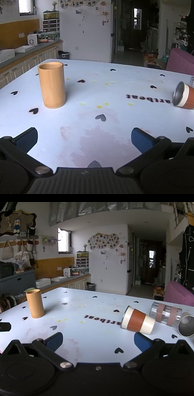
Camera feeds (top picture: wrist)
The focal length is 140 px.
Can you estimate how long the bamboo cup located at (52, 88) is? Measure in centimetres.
13.4 centimeters.
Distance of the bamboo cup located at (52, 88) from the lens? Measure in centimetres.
36.8 centimeters.
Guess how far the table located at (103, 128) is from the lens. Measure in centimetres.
32.6 centimeters.
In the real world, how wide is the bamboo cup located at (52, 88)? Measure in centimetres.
6.7 centimeters.
